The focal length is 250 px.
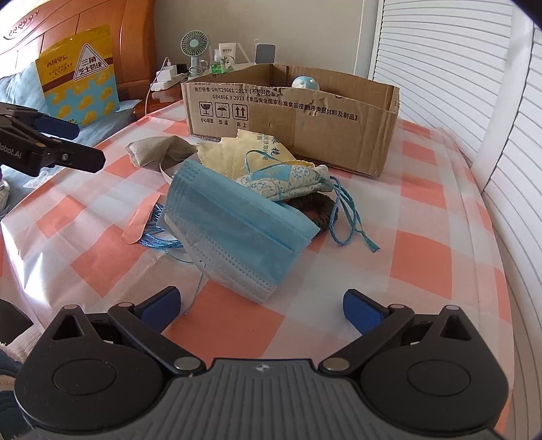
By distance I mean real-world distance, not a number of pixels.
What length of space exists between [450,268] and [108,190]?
0.333 meters

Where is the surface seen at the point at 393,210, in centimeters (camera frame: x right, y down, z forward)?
(11.9, -2.0, 21.1)

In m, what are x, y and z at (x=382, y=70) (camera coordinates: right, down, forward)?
(0.427, -0.584, 0.701)

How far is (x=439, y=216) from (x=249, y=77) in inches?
14.36

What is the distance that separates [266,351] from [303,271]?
0.197ft

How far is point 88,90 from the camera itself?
0.530 meters

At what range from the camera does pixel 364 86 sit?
369mm

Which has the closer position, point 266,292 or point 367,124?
point 266,292

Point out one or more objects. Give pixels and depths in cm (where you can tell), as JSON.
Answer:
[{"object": "yellow snack bag", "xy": [79, 78], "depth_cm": 48.5}, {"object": "blue face mask", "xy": [236, 226], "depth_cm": 13.5}, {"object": "cardboard box", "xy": [298, 108], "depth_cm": 22.6}, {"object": "dark hair tie", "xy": [318, 210]}]

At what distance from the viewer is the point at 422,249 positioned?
177 mm

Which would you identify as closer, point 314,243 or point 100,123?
point 314,243

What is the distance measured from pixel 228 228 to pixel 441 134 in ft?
1.578

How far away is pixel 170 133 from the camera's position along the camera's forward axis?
1.074 feet

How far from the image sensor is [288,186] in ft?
0.573

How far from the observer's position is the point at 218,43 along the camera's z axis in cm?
79.0

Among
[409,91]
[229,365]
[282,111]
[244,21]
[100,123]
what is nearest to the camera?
[229,365]

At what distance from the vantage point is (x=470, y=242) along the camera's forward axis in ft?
0.597

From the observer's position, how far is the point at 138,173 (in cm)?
25.3
